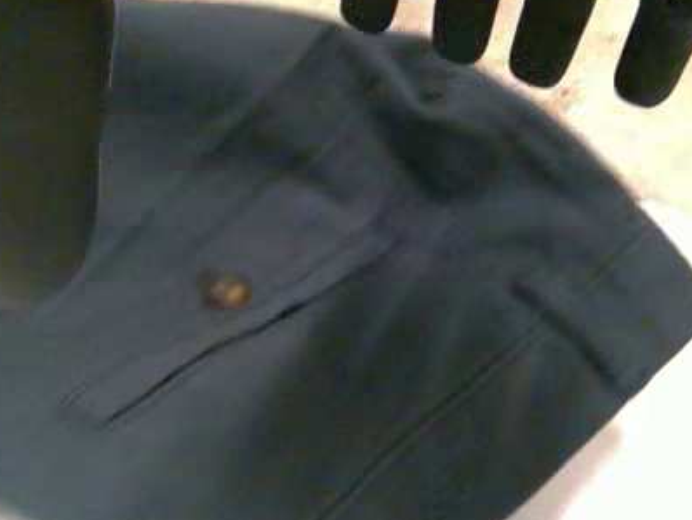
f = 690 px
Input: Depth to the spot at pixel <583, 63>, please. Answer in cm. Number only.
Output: 66.6
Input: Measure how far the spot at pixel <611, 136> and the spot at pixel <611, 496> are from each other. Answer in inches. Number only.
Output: 18.5
